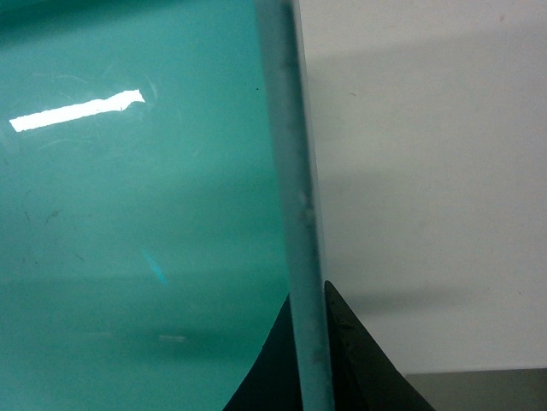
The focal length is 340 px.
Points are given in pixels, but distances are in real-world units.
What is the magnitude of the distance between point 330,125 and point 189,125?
0.099 meters

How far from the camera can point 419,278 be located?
23.2 cm

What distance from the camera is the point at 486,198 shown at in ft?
0.727

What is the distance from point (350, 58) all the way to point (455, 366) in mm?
219

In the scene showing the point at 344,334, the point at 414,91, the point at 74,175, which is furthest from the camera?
the point at 414,91

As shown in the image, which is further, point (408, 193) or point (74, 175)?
point (408, 193)

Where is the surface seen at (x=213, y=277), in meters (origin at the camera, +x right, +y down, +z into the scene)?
(-0.033, 0.032, 0.168)

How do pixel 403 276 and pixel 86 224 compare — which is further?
pixel 403 276

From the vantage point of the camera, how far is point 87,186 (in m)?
0.168

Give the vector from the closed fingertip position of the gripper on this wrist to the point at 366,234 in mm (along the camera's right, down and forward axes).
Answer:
(50, -8, 131)

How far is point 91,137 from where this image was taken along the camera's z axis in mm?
162

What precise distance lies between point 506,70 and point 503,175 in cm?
6.4

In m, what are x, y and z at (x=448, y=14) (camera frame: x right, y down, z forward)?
(0.103, -0.121, 0.208)

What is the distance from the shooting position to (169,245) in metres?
0.168

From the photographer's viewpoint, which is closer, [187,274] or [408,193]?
[187,274]

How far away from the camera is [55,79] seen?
0.157m

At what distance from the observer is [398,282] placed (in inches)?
9.21

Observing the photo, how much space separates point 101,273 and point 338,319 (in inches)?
5.51

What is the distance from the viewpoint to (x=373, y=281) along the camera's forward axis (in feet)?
0.771

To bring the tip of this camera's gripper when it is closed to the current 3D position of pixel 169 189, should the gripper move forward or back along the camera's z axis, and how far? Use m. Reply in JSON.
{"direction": "forward", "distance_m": 0.063}

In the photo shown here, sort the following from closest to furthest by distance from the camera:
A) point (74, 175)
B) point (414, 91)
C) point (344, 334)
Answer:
point (344, 334) → point (74, 175) → point (414, 91)

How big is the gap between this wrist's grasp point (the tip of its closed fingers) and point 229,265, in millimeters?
74

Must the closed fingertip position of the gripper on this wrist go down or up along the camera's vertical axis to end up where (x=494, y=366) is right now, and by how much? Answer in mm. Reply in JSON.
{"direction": "down", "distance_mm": 82}

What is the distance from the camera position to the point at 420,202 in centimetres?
22.7

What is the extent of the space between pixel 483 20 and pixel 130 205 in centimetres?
23.1

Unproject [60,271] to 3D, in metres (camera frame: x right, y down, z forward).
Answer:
(-0.114, 0.031, 0.177)

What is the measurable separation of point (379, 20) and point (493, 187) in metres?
0.129
